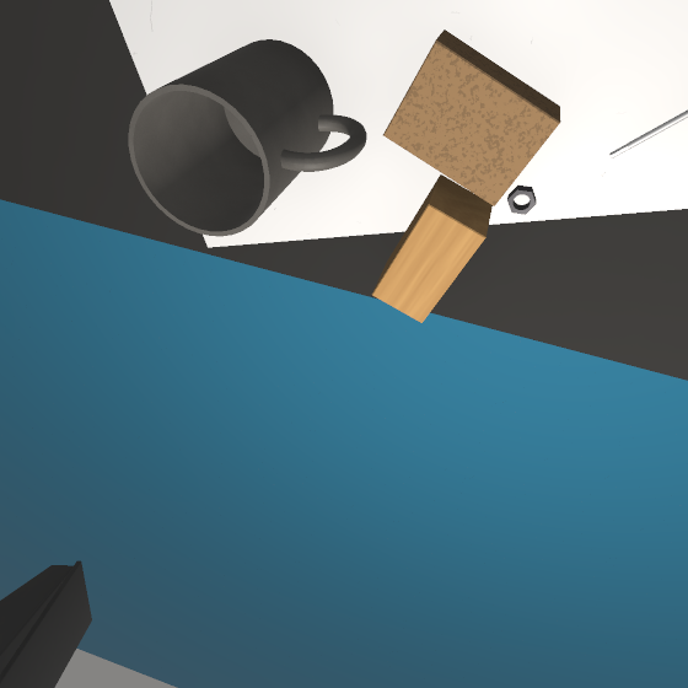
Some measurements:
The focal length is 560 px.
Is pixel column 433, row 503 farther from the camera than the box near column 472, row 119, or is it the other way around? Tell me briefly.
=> Looks like pixel column 433, row 503.
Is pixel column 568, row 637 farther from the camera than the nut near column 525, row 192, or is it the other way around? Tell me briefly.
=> Looks like pixel column 568, row 637.
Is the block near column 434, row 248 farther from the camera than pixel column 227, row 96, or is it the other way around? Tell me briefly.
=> Looks like the block near column 434, row 248.
